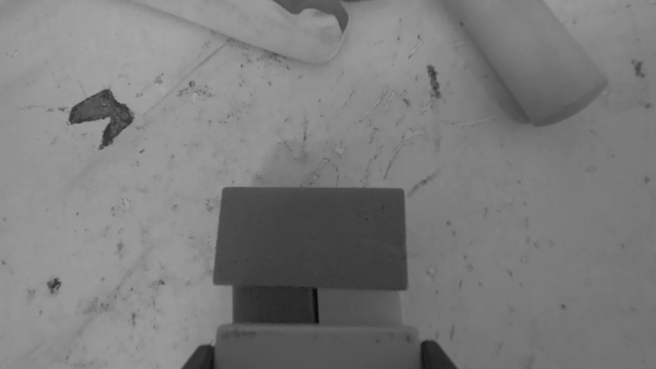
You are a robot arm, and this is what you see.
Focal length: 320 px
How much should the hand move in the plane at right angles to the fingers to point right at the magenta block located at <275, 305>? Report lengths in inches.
0.5 inches left / 0.1 inches up.

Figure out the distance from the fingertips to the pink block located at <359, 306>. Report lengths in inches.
0.9 inches.

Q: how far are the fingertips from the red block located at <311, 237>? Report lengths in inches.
1.3 inches.

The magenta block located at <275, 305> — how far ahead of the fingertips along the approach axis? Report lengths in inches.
0.7 inches.

